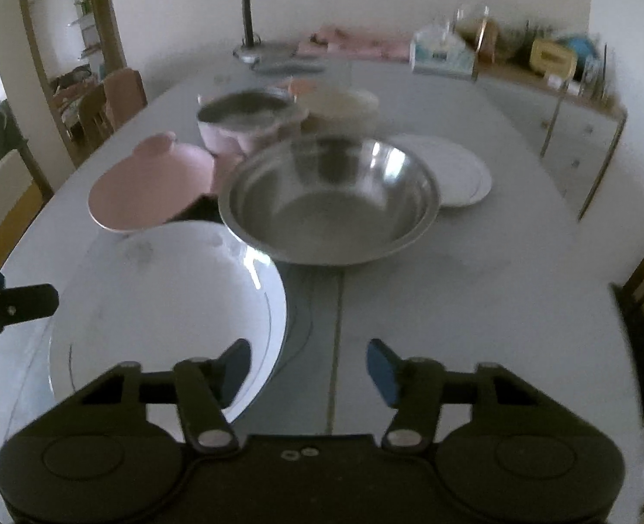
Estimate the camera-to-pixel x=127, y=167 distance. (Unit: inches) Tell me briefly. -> That's 14.8 in.
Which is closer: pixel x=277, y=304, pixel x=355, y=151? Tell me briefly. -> Pixel x=277, y=304 is the nearer one.
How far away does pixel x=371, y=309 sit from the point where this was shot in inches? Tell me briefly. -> The camera is 9.7 in from pixel x=371, y=309.
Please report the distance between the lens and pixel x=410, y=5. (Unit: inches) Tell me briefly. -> Estimated at 31.7 in.
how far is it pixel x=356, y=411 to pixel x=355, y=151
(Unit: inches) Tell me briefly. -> 10.0 in
